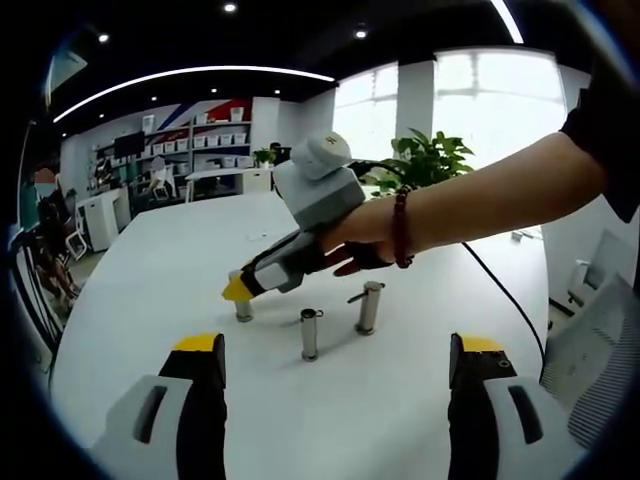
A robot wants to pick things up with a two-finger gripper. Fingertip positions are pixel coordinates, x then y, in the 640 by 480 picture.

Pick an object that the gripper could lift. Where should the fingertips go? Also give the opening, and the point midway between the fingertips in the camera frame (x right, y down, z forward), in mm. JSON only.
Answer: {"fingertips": [[342, 304], [392, 311]], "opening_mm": 58, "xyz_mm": [39, 73, 228]}

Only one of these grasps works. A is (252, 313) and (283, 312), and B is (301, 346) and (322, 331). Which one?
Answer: B

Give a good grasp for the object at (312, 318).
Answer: [[290, 336], [327, 336]]

